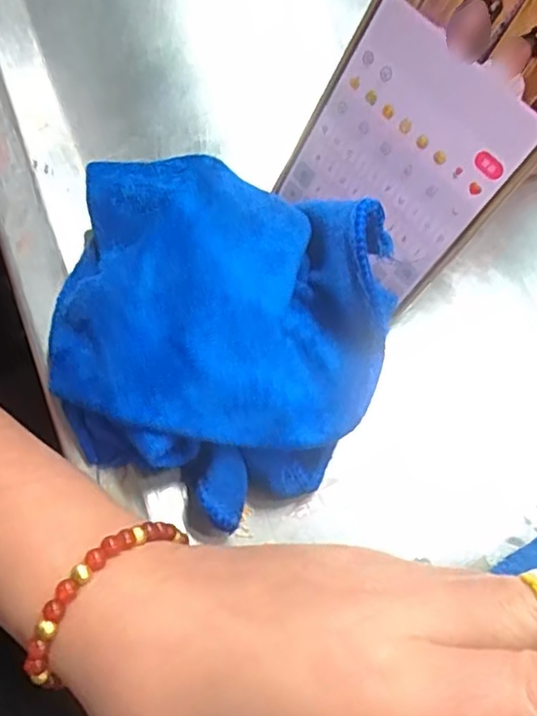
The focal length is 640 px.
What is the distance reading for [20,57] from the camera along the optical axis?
0.315m

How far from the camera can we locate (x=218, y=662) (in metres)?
0.155

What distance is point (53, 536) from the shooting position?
0.190 m

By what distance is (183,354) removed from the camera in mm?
219

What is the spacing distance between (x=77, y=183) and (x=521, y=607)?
0.808ft

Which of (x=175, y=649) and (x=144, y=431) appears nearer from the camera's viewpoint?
(x=175, y=649)

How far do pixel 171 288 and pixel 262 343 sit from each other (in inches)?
1.50

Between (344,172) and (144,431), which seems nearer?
(144,431)

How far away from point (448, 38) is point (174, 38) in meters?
0.165

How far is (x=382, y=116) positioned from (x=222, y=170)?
6.4 centimetres

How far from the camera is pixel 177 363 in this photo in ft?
0.720

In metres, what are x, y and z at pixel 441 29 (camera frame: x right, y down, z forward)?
(0.055, -0.104, 0.207)

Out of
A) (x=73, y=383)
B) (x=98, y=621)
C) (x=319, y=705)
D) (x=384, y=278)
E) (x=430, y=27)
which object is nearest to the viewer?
(x=319, y=705)

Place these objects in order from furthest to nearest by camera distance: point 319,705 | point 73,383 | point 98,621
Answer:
1. point 73,383
2. point 98,621
3. point 319,705

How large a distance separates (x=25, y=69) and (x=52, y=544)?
0.235 meters

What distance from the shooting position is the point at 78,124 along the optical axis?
0.996 ft

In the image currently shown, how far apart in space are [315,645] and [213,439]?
86 mm

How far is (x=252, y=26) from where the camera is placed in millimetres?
363

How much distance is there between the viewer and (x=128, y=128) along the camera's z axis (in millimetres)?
304

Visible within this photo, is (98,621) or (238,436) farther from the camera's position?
(238,436)

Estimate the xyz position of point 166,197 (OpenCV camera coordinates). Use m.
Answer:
(-0.039, -0.061, 0.249)

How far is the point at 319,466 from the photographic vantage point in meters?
0.252

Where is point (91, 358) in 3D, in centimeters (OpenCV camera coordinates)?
(-6.4, 0.0, 23.3)
